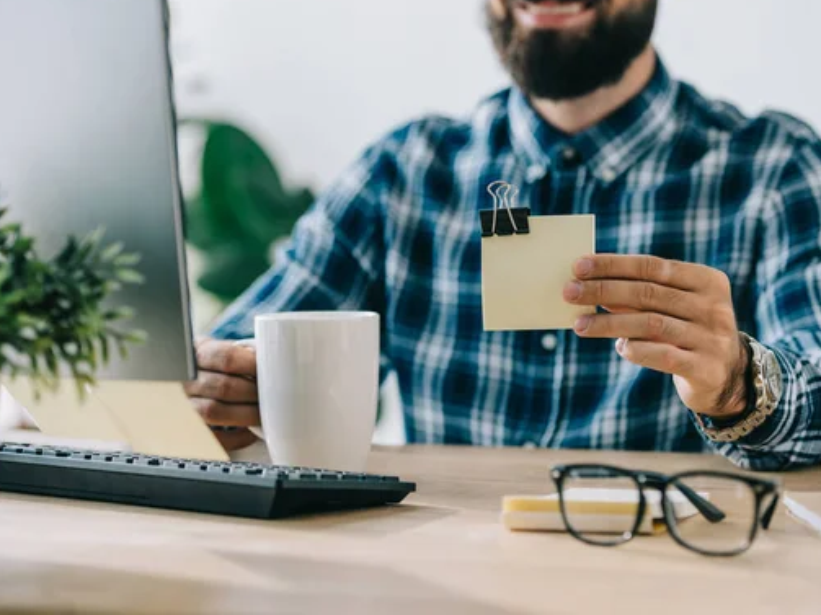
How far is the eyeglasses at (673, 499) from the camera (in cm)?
72.0
